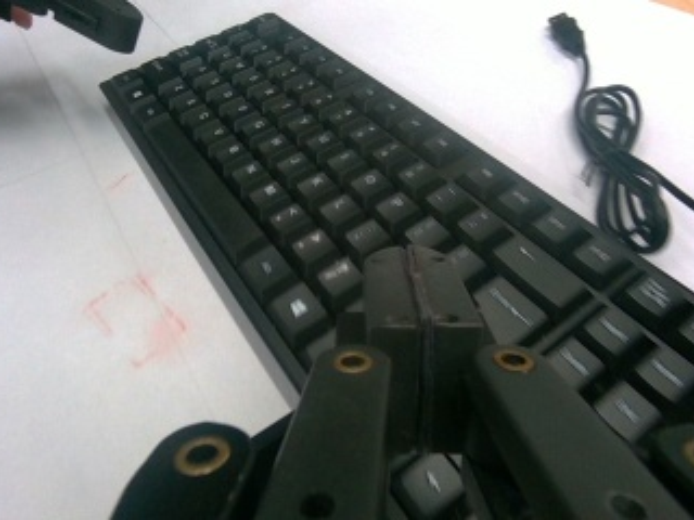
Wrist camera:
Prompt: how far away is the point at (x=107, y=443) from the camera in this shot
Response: roughly 0.165 meters

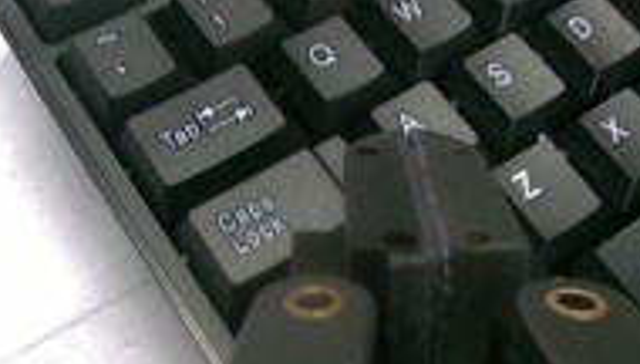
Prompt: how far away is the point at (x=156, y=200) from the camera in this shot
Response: roughly 0.113 meters

